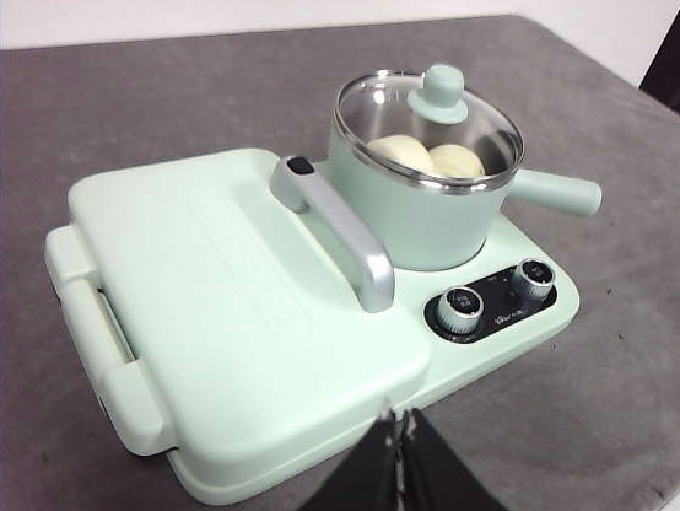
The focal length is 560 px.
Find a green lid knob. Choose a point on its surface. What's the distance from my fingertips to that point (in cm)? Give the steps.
Where the fingertips would meet: at (405, 428), depth ≈ 12.3 cm
Green lid knob: at (436, 102), depth ≈ 41.9 cm
Forward = object depth - fingertip depth = 41.9 - 12.3 = 29.6 cm
Right of the fingertips ≈ 2.6 cm
Down from the fingertips ≈ -17.3 cm
Straight-line distance = √(forward² + right² + down²) = √(29.6² + 2.6² + (-17.3)²) = 34.4 cm
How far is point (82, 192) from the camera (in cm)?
39.2
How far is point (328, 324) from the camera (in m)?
0.359
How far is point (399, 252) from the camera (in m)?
0.445
